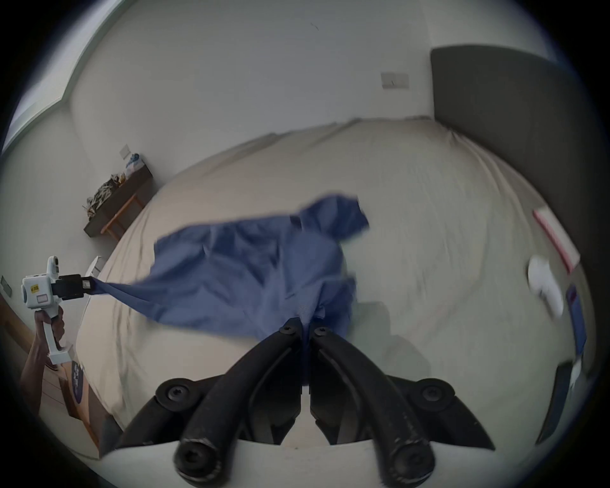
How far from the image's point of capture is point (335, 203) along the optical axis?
0.930 feet

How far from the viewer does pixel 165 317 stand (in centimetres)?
25.4

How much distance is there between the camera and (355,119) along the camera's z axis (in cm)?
86.1

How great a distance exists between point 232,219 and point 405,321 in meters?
0.43

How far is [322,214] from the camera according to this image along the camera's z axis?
28.2cm

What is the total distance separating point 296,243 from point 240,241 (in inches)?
4.76

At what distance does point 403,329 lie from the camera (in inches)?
7.31

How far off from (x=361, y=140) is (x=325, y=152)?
0.561 ft

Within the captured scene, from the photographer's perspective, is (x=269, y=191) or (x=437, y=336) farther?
(x=269, y=191)

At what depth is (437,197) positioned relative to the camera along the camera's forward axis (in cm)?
31.9

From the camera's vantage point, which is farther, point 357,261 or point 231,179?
point 231,179

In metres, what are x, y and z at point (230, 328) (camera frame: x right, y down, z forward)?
(-0.104, 0.118, 0.222)

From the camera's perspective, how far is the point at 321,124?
93.6cm

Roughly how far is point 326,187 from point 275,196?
0.13 metres

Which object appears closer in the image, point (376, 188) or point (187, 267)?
point (187, 267)

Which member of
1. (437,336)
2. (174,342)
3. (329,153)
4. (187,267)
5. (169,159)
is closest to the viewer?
(437,336)

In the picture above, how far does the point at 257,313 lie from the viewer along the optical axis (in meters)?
0.22

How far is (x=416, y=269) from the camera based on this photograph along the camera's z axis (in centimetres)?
23.3

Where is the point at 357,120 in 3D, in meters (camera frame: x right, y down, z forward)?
(0.303, -0.713, 0.855)

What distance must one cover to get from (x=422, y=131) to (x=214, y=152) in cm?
128.9

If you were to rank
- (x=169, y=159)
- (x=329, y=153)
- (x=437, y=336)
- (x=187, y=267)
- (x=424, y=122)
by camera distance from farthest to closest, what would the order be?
(x=169, y=159), (x=424, y=122), (x=329, y=153), (x=187, y=267), (x=437, y=336)

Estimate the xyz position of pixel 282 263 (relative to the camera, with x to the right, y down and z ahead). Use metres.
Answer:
(-0.030, 0.026, 0.242)

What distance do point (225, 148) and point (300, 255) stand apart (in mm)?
1206
